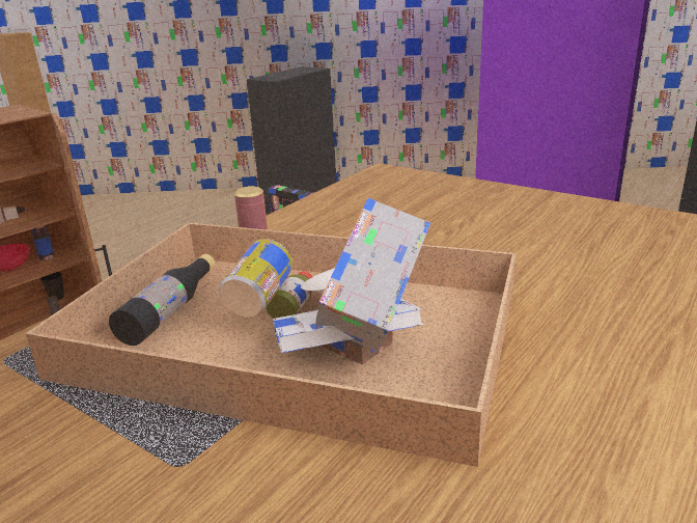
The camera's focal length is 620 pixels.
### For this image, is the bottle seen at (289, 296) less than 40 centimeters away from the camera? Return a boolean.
False

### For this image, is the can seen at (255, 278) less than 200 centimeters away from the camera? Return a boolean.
True

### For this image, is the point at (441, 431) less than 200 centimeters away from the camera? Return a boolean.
True

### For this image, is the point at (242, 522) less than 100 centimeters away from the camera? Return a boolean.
True

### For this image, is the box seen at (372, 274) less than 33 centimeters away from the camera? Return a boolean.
False

